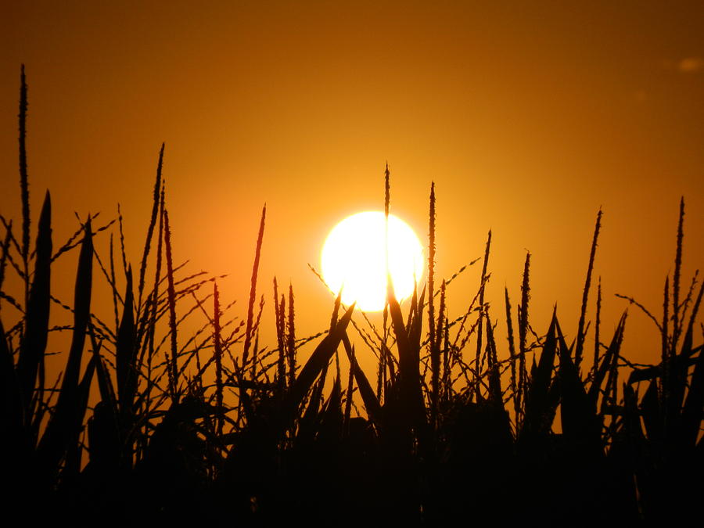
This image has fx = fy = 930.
Quick one: depth of the tall grass blade at [71, 373]?
a) 3.1 feet
b) 5.8 feet
Answer: b)
